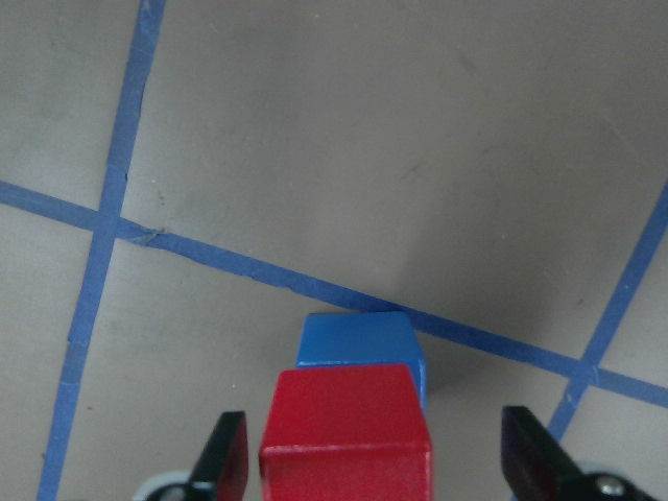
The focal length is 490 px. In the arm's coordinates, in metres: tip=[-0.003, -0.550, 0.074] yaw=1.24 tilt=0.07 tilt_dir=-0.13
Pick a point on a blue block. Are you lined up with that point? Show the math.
Blue block: at (358, 338)
Where the gripper would land: (371, 425)
Offset right in the image ≈ -0.002 m
Offset up in the image ≈ 0.014 m
Image right, in the arm's axes = (cos(yaw), sin(yaw)) = (cos(1.24), sin(1.24)) = (0.325, 0.946)
Image up, in the arm's axes = (-sin(yaw), cos(yaw)) = (-0.946, 0.325)
Move = offset right × image right + offset up × image up = -0.002 × (0.325, 0.946) + 0.014 × (-0.946, 0.325) = (-0.014, 0.003) m
Goal = tip + move = (-0.003, -0.550) + (-0.014, 0.003) = (-0.017, -0.547) m
Length of the move = √((-0.014)² + 0.003²) = 0.014 m
Lined up (within 0.02 m)? 0.014 < 0.02, so yes
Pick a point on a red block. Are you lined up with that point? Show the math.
Red block: at (347, 438)
Where the gripper would land: (371, 425)
Offset right in the image ≈ -0.009 m
Offset up in the image ≈ 0.008 m, after correcting for the viewing angle (in raw pixels, the point is below the landing spot)
Image right, in the arm's axes = (cos(yaw), sin(yaw)) = (cos(1.24), sin(1.24)) = (0.325, 0.946)
Image up, in the arm's axes = (-sin(yaw), cos(yaw)) = (-0.946, 0.325)
Move = offset right × image right + offset up × image up = -0.009 × (0.325, 0.946) + 0.008 × (-0.946, 0.325) = (-0.010, -0.006) m
Goal = tip + move = (-0.003, -0.550) + (-0.010, -0.006) = (-0.013, -0.556) m
Length of the move = √((-0.010)² + (-0.006)²) = 0.012 m
Lined up (within 0.02 m)? 0.012 < 0.02, so yes
